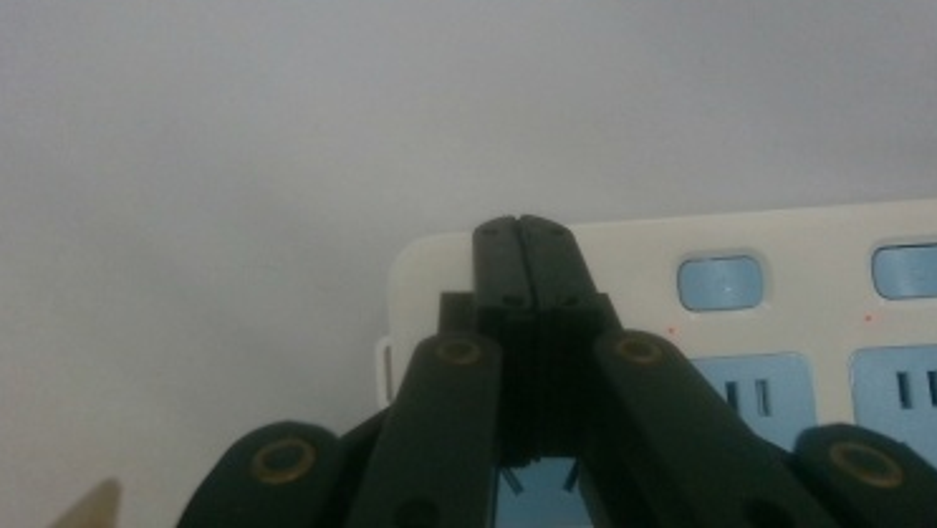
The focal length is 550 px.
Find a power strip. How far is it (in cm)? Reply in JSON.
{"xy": [829, 306], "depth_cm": 11.9}
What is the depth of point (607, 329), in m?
0.081
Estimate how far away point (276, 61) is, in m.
0.163
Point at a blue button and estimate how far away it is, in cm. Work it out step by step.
Pixel: (913, 269)
Opposite edges: (915, 247), (918, 297)
Span in pixels = sqrt((918 - 915)**2 + (297 - 247)**2) = 50 px
Physical span ~ 1.1 cm
Distance = focal length * physical span / span in pixels = 550 * 1.1 / 50 = 12.1 cm
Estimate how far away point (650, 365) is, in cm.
7.0
